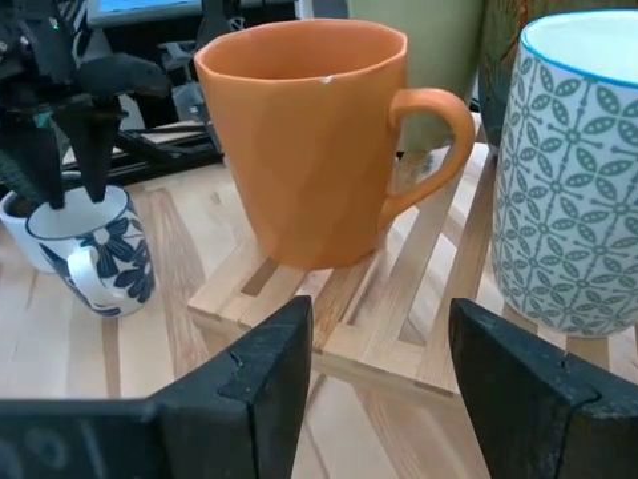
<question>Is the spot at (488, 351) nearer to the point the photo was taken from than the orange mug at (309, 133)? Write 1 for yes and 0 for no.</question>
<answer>1</answer>
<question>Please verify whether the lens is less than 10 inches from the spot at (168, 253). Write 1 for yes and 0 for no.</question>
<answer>0</answer>
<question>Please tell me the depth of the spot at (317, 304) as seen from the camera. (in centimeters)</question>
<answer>20.7 centimeters</answer>
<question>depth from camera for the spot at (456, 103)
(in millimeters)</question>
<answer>166 millimeters</answer>
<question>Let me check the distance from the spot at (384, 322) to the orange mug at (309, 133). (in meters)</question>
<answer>0.090 meters</answer>
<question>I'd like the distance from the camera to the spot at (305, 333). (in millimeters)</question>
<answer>94 millimeters</answer>
